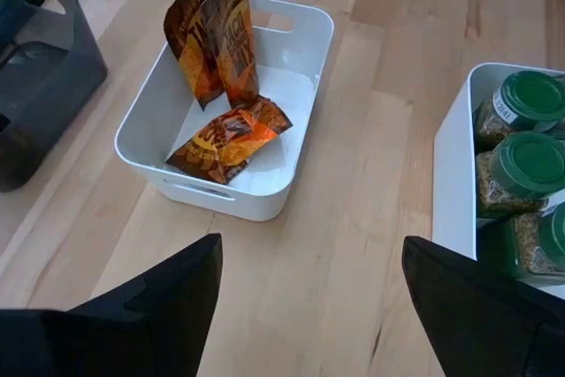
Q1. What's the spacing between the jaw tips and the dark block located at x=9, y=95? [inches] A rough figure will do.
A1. about 16 inches

